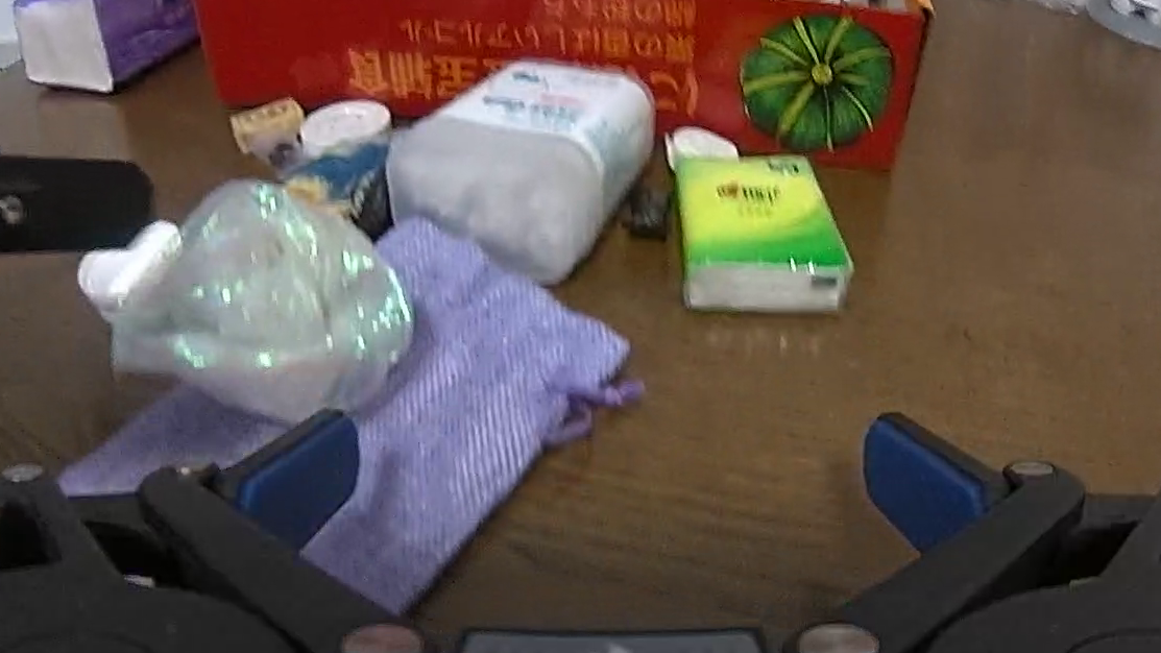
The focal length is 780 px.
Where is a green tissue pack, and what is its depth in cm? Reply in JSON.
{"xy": [757, 228], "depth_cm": 24.0}
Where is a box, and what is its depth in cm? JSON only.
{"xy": [809, 68], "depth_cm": 28.9}
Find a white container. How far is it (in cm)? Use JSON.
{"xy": [526, 167], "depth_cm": 23.8}
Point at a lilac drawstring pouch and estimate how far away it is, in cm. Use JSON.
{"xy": [503, 375], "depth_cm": 20.4}
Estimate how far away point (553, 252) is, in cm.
24.0
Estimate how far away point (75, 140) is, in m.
0.344
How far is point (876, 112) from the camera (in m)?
0.294
